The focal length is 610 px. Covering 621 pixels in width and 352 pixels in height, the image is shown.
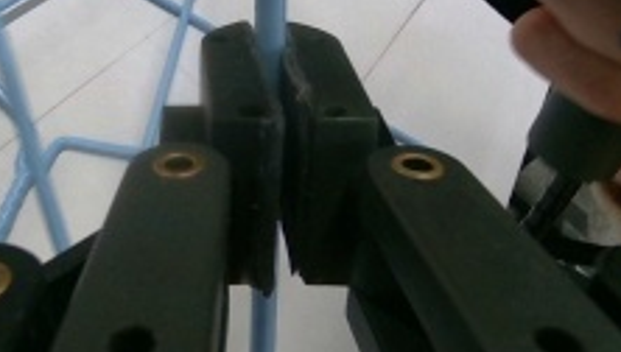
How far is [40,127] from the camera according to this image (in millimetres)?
219

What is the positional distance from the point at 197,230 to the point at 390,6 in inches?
13.41

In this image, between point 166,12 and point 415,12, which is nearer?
point 166,12

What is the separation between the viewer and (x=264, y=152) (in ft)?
0.29

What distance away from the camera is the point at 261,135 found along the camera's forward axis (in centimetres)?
8.7

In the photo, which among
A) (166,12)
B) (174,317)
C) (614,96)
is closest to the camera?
(174,317)

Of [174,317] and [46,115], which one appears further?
[46,115]

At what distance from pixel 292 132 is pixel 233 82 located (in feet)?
0.04

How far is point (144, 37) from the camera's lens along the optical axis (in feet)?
0.87

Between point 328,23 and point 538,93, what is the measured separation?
0.17 metres

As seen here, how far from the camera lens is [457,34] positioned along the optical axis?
16.11 inches

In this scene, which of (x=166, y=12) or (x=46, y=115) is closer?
(x=46, y=115)

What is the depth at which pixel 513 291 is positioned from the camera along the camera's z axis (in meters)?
0.06

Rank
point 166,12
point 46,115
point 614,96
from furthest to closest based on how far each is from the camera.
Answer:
1. point 166,12
2. point 46,115
3. point 614,96

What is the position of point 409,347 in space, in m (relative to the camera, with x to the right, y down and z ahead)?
(0.012, 0.021, 0.081)

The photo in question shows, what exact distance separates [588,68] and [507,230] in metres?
0.10

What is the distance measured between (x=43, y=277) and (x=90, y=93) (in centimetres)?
19.1

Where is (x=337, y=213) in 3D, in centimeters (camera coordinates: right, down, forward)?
(0.3, 0.5, 9.1)

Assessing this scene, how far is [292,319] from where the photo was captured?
9.71 inches

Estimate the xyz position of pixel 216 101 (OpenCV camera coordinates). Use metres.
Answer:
(-0.014, -0.011, 0.090)

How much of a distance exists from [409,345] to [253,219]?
0.091 feet

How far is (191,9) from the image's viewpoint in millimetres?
289

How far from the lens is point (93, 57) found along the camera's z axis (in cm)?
24.6
